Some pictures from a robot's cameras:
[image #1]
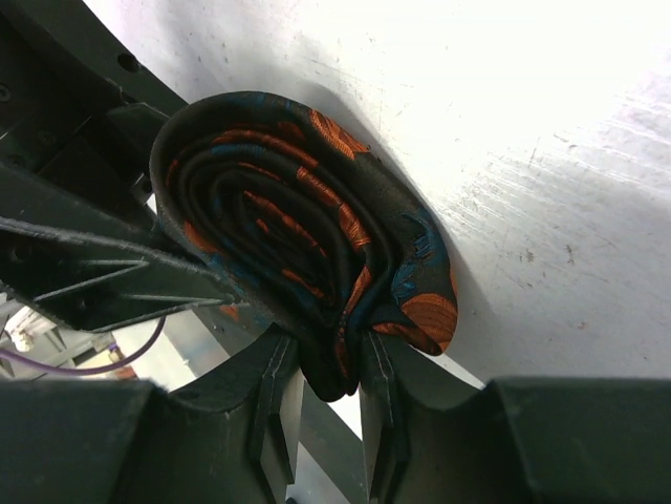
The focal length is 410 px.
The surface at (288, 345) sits 10.4 centimetres from the camera.
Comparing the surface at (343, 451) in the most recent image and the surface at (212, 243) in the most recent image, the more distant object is the surface at (343, 451) in the most recent image.
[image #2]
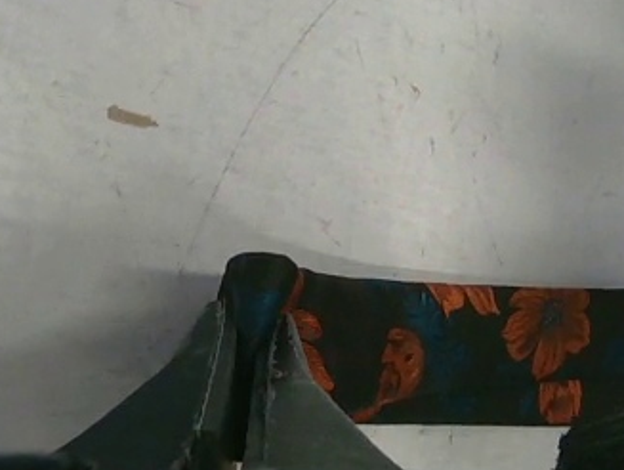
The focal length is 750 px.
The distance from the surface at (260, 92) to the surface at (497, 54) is 9.2 centimetres.
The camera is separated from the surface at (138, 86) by 17.5 centimetres.
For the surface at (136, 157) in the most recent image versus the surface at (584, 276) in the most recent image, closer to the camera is the surface at (136, 157) in the most recent image.
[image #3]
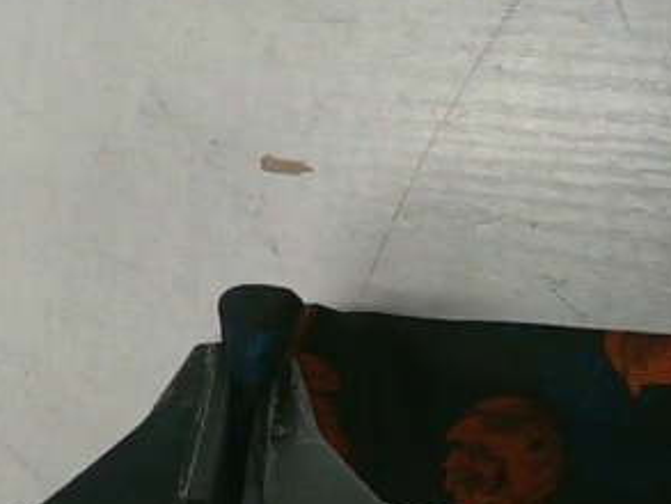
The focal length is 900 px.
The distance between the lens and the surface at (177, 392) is 12.0 centimetres.
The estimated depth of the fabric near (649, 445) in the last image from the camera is 15.3 centimetres.
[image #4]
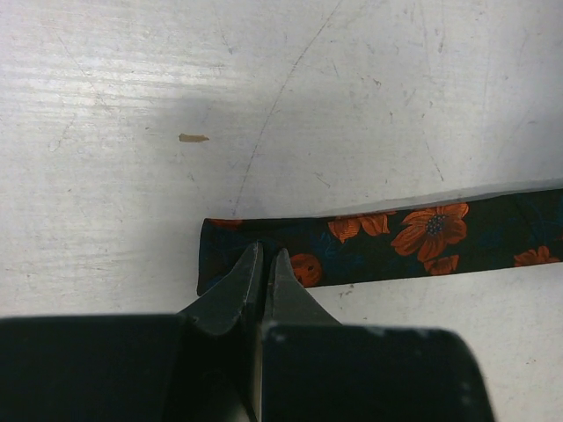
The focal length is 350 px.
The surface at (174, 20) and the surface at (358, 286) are 15.4 centimetres apart.
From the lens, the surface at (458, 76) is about 17.4 centimetres away.
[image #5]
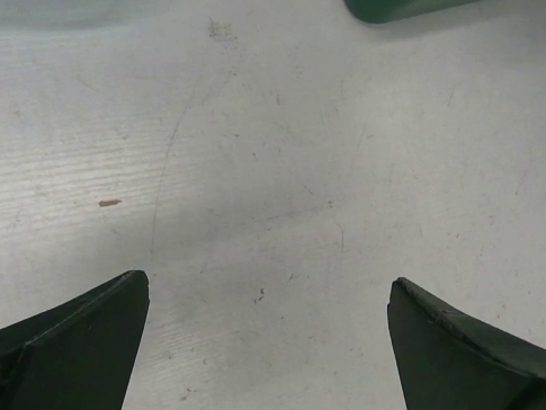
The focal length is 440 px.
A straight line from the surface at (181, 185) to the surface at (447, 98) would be 21.8 centimetres long.
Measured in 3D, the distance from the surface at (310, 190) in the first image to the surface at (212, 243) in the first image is 3.2 centimetres.
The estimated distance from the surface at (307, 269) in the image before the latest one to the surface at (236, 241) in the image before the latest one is 3.9 centimetres.
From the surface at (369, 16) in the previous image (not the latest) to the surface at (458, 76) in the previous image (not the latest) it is 5.7 centimetres.
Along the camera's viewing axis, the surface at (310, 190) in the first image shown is 12.1 centimetres out.
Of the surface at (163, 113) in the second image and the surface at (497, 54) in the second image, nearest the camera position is the surface at (163, 113) in the second image.
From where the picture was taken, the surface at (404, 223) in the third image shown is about 18.0 centimetres away.
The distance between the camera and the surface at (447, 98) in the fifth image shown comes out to 35.0 centimetres.
